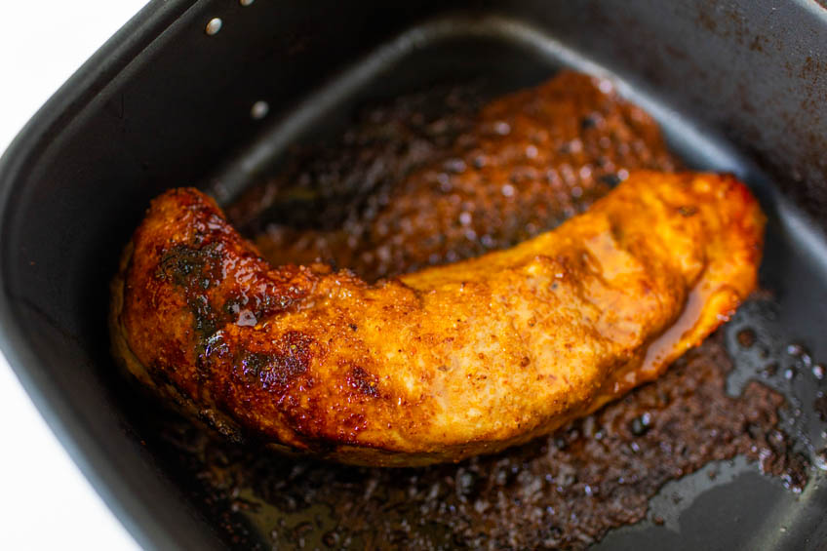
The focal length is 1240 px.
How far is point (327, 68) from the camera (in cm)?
49.6
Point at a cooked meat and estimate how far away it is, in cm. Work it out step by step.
Pixel: (434, 323)
Endpoints: (122, 357), (751, 289)
Size in the image = sqrt((751 - 122)^2 + (357 - 289)^2) = 633 px
Actual size ≈ 20.0 cm
Depth = focal length * actual size / size in the image = 1240 * 20.0 / 633 = 39.2 cm
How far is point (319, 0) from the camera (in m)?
0.462
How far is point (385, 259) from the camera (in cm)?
46.4
